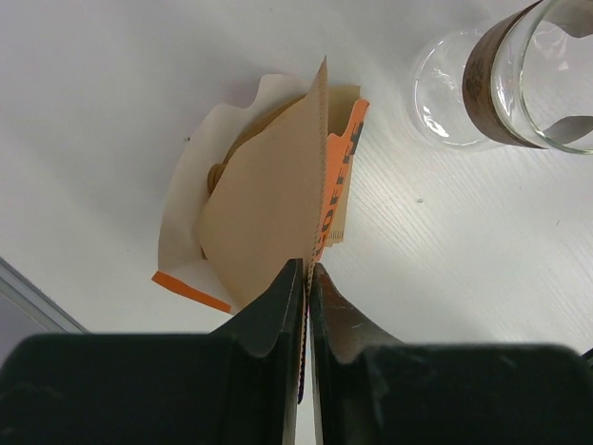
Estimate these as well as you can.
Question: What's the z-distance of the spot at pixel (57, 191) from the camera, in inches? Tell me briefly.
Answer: From where the picture was taken, the spot at pixel (57, 191) is about 11.9 in away.

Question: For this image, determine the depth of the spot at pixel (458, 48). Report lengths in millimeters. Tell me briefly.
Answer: Looking through the camera, the spot at pixel (458, 48) is about 269 mm away.

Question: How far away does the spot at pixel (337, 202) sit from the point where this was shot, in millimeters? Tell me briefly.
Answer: In camera coordinates, the spot at pixel (337, 202) has a depth of 291 mm.

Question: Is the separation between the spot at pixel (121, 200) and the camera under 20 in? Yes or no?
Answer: Yes

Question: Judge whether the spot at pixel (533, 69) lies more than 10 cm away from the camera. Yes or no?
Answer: Yes

